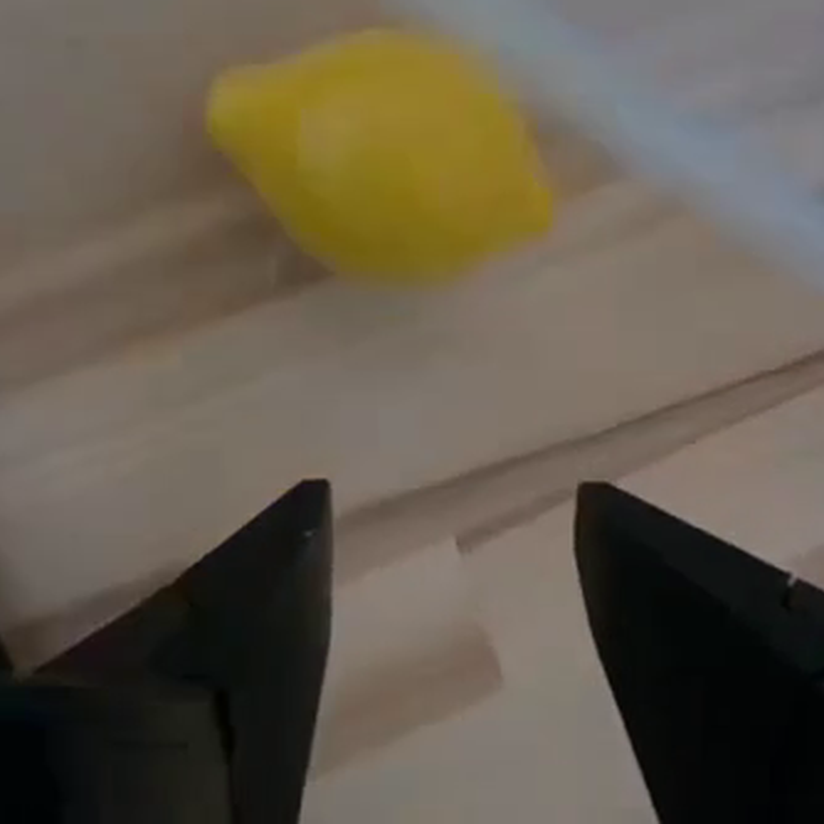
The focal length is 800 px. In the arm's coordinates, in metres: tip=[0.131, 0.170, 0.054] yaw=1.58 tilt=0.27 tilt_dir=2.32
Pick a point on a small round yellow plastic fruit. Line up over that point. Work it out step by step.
Small round yellow plastic fruit: pixel (371, 131)
Where the gripper would land: (368, 419)
Offset right in the image ≈ -0.005 m
Offset up in the image ≈ 0.057 m
Image right, in the arm's axes = (cos(yaw), sin(yaw)) = (cos(1.58), sin(1.58)) = (-0.009, 1.000)
Image up, in the arm's axes = (-sin(yaw), cos(yaw)) = (-1.000, -0.009)
Move = offset right × image right + offset up × image up = -0.005 × (-0.009, 1.000) + 0.057 × (-1.000, -0.009) = (-0.057, -0.006) m
Goal = tip + move = (0.131, 0.170) + (-0.057, -0.006) = (0.074, 0.164) m
Length of the move = √((-0.057)² + (-0.006)²) = 0.057 m
Lined up already (within 0.02 m)? 0.057 ≥ 0.02, so no
